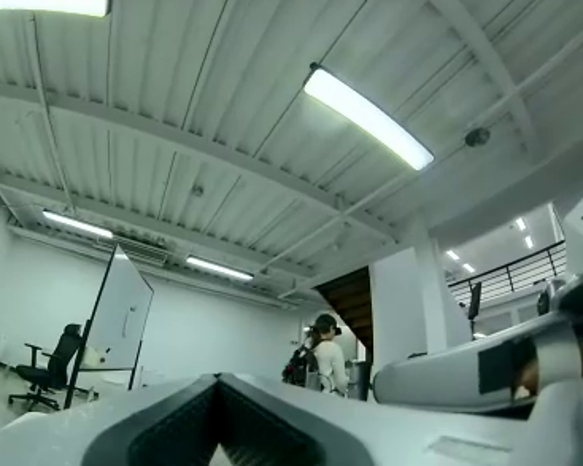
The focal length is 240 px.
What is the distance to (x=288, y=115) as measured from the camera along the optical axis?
78.31 inches

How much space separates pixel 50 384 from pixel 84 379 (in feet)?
5.180

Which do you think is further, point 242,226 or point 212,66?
point 242,226

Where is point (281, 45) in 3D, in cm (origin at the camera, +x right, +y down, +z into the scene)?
(1.3, -130.0, 150.1)

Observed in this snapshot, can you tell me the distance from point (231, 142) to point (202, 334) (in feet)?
11.575

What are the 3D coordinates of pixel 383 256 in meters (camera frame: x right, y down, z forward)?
(1.323, 0.320, 3.521)

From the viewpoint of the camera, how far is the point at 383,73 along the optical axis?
169.1cm

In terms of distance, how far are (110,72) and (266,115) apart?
134.7cm

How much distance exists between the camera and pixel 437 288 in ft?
8.346

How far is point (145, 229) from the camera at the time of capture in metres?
3.012

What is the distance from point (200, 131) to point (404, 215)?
2.600 m

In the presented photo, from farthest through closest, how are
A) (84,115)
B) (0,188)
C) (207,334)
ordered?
1. (207,334)
2. (0,188)
3. (84,115)

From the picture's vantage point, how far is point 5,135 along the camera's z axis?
1469 millimetres

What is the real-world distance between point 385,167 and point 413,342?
2.185 meters

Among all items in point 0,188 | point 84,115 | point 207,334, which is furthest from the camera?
point 207,334

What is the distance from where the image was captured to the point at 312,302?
531.8cm

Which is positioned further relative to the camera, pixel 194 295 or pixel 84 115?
pixel 194 295

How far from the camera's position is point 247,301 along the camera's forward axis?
16.051 feet

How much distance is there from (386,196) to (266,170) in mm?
1443

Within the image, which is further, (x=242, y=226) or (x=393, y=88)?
(x=242, y=226)

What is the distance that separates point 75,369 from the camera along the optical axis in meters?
0.868

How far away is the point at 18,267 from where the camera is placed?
7.947 ft

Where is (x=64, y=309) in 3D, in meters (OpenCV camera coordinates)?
(-3.800, 1.275, 2.743)
